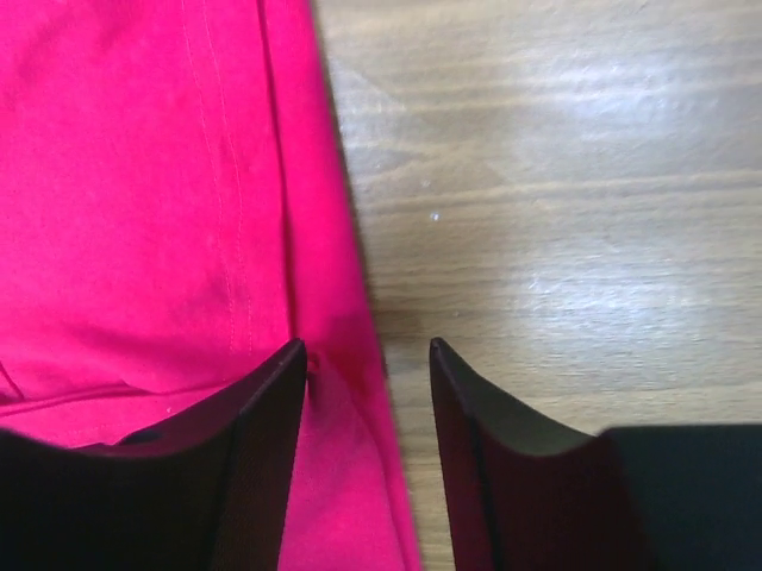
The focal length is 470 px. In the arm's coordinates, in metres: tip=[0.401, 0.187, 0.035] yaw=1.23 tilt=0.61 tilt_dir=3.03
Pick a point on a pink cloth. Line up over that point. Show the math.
Pink cloth: pixel (131, 190)
Spot straight below the gripper: (373, 333)
Offset right in the picture ~ -0.082 m
Offset up in the picture ~ 0.049 m
Picture right, in the arm's axes = (cos(yaw), sin(yaw)) = (cos(1.23), sin(1.23)) = (0.334, 0.942)
Picture up, in the arm's axes = (-sin(yaw), cos(yaw)) = (-0.942, 0.334)
Move = offset right * picture right + offset up * picture up = -0.082 * (0.334, 0.942) + 0.049 * (-0.942, 0.334) = (-0.074, -0.061) m
New position = tip + move = (0.401, 0.187) + (-0.074, -0.061) = (0.327, 0.126) m
Length of the move = sqrt((-0.074)**2 + (-0.061)**2) = 0.096 m
Lined up before moving (within 0.02 m)? 0.096 >= 0.02, so no
